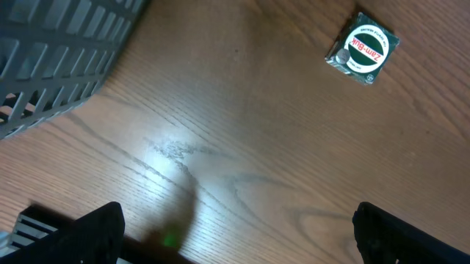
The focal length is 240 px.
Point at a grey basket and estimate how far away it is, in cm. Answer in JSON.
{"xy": [64, 36], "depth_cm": 15.9}
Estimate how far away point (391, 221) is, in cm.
7.6
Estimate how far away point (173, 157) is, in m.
0.336
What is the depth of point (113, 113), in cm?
31.9
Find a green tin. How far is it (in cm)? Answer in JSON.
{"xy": [366, 43], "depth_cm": 28.6}
